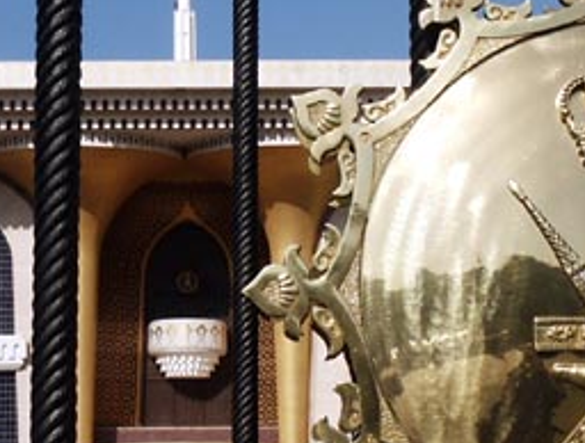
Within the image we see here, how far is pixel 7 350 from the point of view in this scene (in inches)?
1630

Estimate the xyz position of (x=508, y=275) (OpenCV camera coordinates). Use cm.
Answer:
(42, 10, 354)

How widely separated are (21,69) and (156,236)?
6.12 meters

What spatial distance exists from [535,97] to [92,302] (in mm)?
36768

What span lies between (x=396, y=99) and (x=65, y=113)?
69 cm

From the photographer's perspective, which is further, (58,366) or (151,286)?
(151,286)

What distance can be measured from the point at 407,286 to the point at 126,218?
1519 inches

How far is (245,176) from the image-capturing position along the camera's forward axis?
378 cm

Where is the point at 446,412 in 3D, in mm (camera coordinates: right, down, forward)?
(302, 373, 3557)

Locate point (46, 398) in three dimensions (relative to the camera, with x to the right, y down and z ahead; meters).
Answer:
(-0.49, 0.36, 3.68)

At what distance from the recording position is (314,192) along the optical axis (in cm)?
3709

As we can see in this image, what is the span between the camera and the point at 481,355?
140 inches

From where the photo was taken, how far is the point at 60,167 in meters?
3.71

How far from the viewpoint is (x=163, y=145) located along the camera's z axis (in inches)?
1500

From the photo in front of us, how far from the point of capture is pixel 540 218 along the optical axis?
3.55 metres

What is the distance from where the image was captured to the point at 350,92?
3.60 metres

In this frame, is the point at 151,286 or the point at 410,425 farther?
the point at 151,286

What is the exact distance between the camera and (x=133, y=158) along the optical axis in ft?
126

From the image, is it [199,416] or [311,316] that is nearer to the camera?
[311,316]

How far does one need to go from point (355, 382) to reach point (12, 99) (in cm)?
3451

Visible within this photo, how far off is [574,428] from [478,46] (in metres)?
0.78
